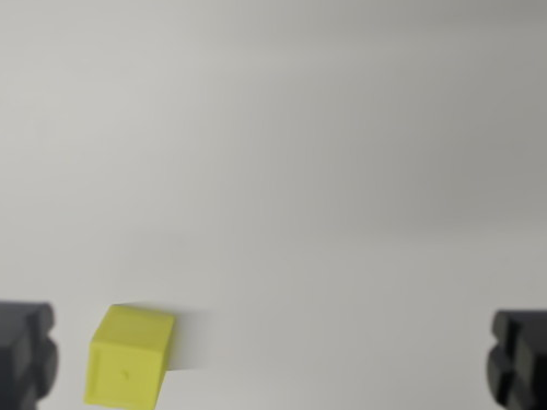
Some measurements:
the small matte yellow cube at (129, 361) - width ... 2.3 inches.
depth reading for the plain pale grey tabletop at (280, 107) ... 16.5 inches.
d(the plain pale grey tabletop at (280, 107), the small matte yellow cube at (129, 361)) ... 8.6 inches.
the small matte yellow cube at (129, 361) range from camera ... 16.2 inches.
